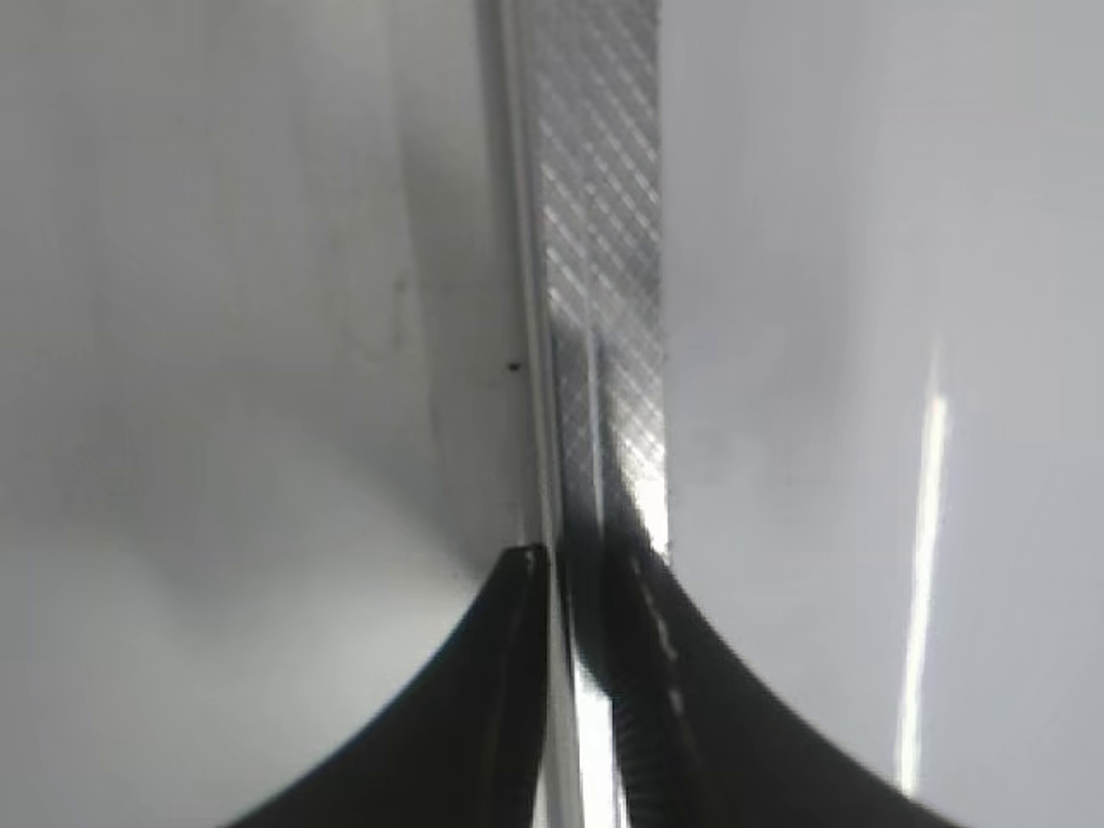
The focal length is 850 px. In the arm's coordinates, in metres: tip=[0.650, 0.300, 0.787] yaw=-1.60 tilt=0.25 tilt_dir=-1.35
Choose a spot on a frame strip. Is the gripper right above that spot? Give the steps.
Frame strip: at (597, 206)
Going straight down, the gripper lands at: (571, 636)
Offset right in the picture ≈ 0.001 m
Offset up in the picture ≈ 0.059 m
Picture right, in the arm's axes = (cos(yaw), sin(yaw)) = (cos(-1.60), sin(-1.60)) = (-0.029, -1.000)
Picture up, in the arm's axes = (-sin(yaw), cos(yaw)) = (1.000, -0.029)
Move = offset right · picture right + offset up · picture up = 0.001 · (-0.029, -1.000) + 0.059 · (1.000, -0.029) = (0.059, -0.003) m
New position = tip + move = (0.650, 0.300) + (0.059, -0.003) = (0.709, 0.297) m
Distance to move = √(0.059² + (-0.003)²) = 0.059 m
Lined up (within 0.02 m)? 0.059 ≥ 0.02, so no
